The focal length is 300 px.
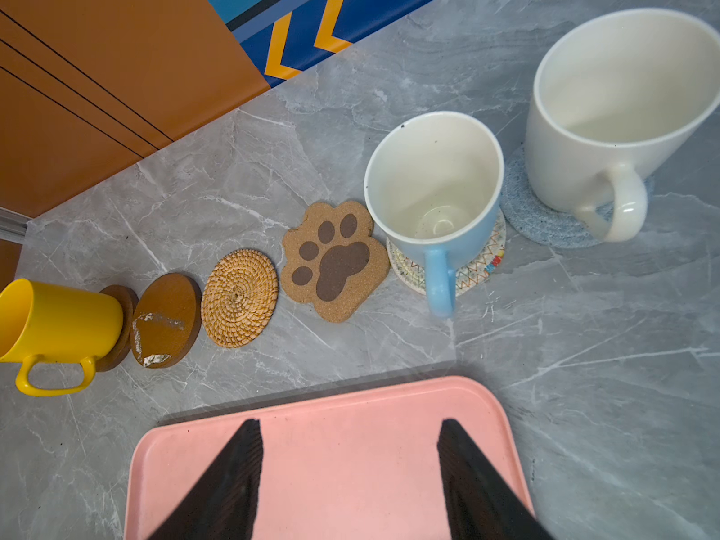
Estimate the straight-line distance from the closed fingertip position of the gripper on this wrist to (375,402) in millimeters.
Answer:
179

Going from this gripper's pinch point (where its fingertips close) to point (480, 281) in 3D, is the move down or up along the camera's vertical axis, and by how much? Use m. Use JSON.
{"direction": "up", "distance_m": 0.040}

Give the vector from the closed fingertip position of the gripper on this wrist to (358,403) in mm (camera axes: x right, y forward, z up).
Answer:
(1, 173, -62)

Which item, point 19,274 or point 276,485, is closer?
point 276,485

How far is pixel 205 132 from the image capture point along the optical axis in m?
0.457

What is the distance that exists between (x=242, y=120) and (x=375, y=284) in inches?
12.57

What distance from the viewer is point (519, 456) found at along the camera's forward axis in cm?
22.3

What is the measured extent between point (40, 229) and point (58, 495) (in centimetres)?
45.1

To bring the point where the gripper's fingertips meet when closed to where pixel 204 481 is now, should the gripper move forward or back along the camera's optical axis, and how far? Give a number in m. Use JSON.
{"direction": "back", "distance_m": 0.025}

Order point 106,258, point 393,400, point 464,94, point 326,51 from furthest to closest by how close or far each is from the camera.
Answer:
point 106,258 → point 326,51 → point 464,94 → point 393,400

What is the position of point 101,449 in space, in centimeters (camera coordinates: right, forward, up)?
(-31.3, 36.7, -20.3)

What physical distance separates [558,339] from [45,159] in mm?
769

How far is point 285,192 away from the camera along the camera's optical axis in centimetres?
36.7

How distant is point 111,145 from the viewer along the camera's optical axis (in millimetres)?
501

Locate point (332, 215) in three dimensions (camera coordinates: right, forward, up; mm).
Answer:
(-30, 326, 56)

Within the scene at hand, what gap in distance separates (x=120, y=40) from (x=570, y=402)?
594 mm

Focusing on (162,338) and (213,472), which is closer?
(213,472)

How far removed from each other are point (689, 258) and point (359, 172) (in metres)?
0.278

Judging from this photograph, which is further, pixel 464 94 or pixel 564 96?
pixel 464 94

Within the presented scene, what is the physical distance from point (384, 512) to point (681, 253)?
0.283 meters

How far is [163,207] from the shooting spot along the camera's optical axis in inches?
17.53

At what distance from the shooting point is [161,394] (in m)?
0.355

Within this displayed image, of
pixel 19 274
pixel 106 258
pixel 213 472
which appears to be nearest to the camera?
pixel 213 472

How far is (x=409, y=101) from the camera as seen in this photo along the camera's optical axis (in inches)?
13.30

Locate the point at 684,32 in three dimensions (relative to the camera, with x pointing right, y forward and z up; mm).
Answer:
(169, 158, 116)

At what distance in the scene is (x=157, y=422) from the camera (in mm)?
347

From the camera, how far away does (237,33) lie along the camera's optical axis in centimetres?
38.5
